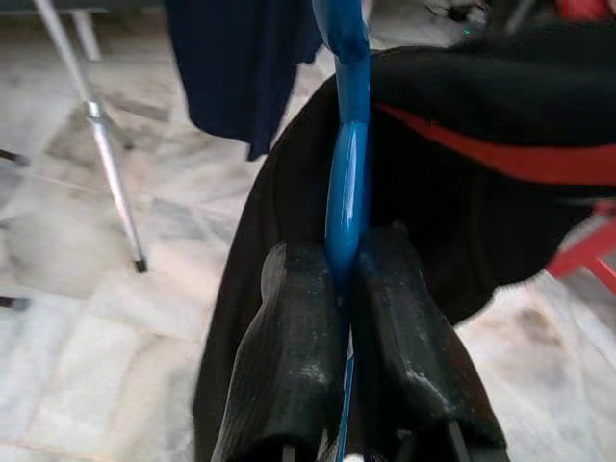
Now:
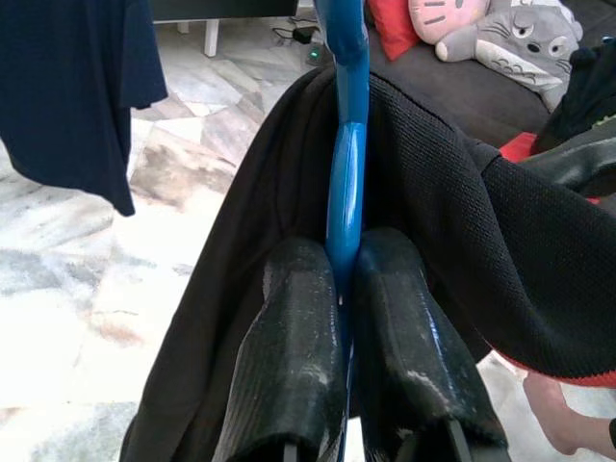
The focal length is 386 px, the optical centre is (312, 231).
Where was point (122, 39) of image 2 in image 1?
[292, 14]
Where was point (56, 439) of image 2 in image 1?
[188, 370]
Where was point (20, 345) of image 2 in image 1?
[169, 284]
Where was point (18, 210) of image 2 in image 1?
[179, 167]
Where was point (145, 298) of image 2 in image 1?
hidden
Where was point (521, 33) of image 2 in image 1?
out of view
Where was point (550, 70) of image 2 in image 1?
out of view
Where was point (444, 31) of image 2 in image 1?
out of view
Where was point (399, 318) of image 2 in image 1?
on the gripper
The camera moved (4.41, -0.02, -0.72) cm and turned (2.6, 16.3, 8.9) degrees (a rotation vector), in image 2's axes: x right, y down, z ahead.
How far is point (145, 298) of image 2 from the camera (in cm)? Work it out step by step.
Same point in image 1: hidden, so can't triangulate
Depth by eye ≈ 90.7 cm
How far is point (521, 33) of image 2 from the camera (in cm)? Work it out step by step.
Same point in image 1: out of view, so can't triangulate
Depth by eye ≈ 126.6 cm
